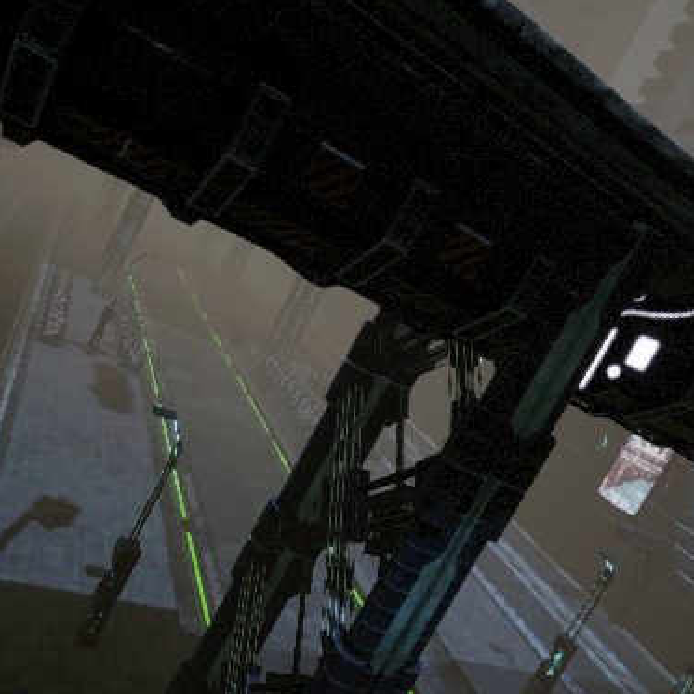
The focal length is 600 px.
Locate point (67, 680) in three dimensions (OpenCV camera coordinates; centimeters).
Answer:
(-575, 675, 1254)

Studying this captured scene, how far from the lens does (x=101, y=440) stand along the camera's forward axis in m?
21.7

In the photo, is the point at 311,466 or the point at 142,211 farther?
the point at 142,211

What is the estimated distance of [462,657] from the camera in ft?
70.2

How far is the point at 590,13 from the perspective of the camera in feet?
242

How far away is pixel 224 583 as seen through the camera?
65.5 ft

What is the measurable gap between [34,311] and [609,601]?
33183 mm

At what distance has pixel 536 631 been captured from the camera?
86.3ft

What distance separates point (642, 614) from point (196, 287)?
145 ft

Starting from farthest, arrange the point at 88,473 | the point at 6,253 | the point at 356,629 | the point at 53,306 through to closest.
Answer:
1. the point at 6,253
2. the point at 53,306
3. the point at 88,473
4. the point at 356,629

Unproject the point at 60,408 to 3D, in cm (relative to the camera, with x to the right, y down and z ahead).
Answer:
(-1088, 223, 2220)

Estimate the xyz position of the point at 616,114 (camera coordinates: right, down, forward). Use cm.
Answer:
(170, -149, 375)

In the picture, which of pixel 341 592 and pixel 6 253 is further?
pixel 6 253

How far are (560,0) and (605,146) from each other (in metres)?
80.0

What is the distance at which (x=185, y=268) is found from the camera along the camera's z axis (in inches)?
2547

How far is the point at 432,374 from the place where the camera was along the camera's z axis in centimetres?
5020

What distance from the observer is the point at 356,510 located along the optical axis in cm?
735

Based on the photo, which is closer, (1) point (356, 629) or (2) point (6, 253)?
(1) point (356, 629)

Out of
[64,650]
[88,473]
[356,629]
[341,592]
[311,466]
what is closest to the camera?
[356,629]

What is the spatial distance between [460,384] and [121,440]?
1884 cm

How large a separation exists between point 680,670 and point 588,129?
32570 millimetres

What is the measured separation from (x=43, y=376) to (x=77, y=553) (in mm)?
10374

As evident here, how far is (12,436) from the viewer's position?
1898cm
